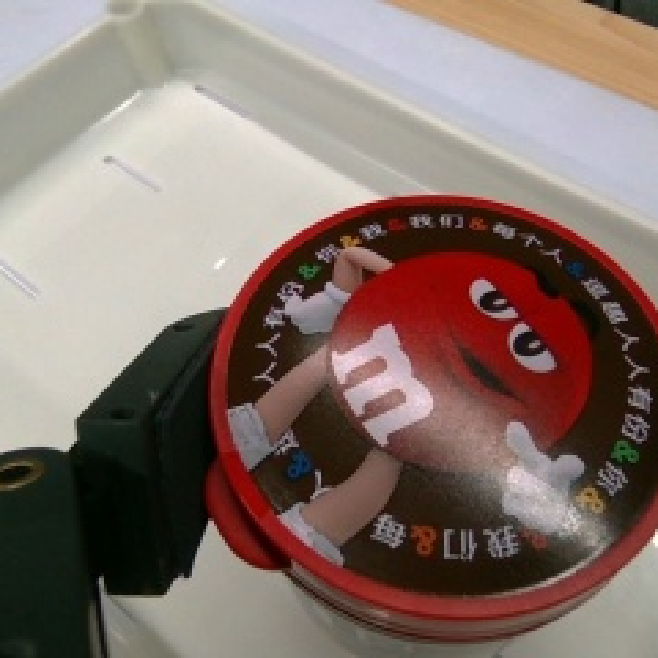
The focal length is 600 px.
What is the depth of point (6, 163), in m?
0.245
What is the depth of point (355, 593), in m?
0.067
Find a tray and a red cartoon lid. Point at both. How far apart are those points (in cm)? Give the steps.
Tray: pixel (78, 220), depth: about 24.3 cm
Red cartoon lid: pixel (451, 404), depth: about 8.0 cm
Gap in the image plane: about 14.4 cm
Depth gap = 24.3 - 8.0 = 16.3 cm
Total distance = sqrt(gap in the image plane^2 + depth gap^2) = sqrt(14.4^2 + 16.3^2) = 21.7 cm
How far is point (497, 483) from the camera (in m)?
0.075
